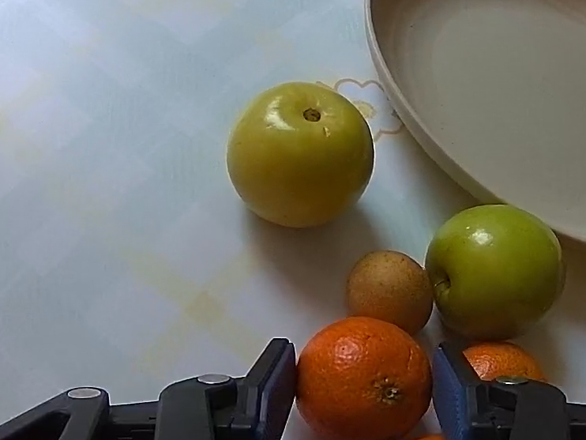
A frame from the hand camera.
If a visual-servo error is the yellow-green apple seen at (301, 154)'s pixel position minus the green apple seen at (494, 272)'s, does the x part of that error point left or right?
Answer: left
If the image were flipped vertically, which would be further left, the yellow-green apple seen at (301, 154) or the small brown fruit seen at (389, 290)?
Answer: the yellow-green apple
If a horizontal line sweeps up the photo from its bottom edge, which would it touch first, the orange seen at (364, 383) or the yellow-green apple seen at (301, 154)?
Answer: the orange
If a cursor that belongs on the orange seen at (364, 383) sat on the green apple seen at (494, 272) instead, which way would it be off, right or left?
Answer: right
